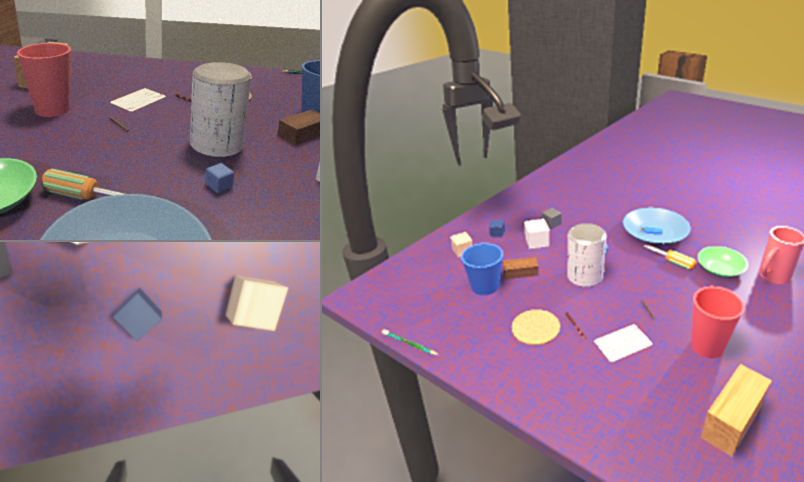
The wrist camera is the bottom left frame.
[request] Could you estimate how far the cube seen at (138, 314) is from the camera? No need to be exact. Don't use digits.
[reply] Two hundred seventy millimetres.
[request] How far away from the viewer does the block seen at (255, 302) sit? No need to be exact. Don't use digits.
[reply] Two hundred sixty-one millimetres.
[request] Find which of the spot at (148, 461) and the spot at (187, 328) lies farther from the camera.
[reply] The spot at (148, 461).
[request] the depth at the spot at (171, 242)? No need to be exact. Don't use digits.
[reply] Two hundred seventy-seven millimetres.
[request] The spot at (6, 340) is how far from the camera? No need to be exact. Don't use digits.
[reply] Three hundred seven millimetres.
[request] Report the depth value at the spot at (298, 341). No need to be exact. Don't use digits.
[reply] Three hundred ten millimetres.
[request] Check whether the distance from the camera to the spot at (117, 414) is below 560 millimetres.
[reply] Yes.
